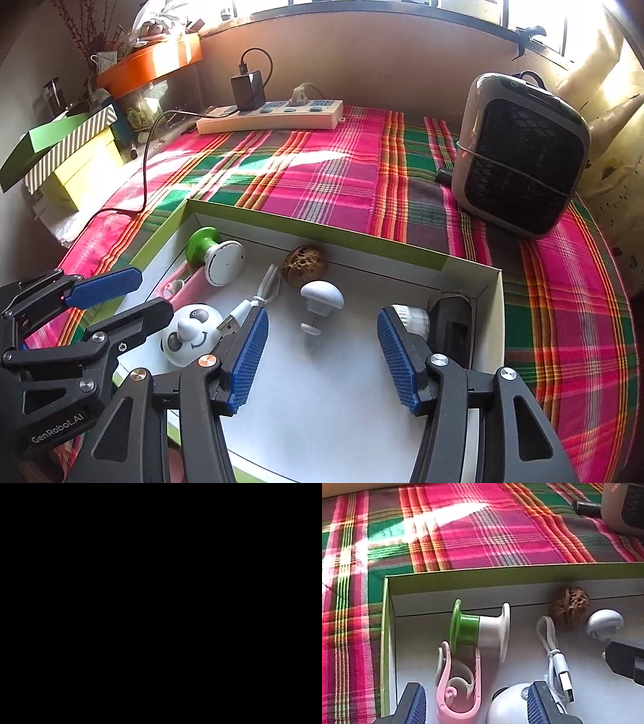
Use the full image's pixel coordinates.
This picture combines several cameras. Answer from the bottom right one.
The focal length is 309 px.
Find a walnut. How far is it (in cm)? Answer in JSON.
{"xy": [569, 606], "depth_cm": 18.6}
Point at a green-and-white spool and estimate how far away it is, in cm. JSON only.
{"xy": [481, 628], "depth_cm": 16.6}
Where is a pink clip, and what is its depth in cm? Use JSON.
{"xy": [458, 693], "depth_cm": 15.1}
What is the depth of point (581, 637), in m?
0.196
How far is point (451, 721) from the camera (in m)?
0.141
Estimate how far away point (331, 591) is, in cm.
21.5
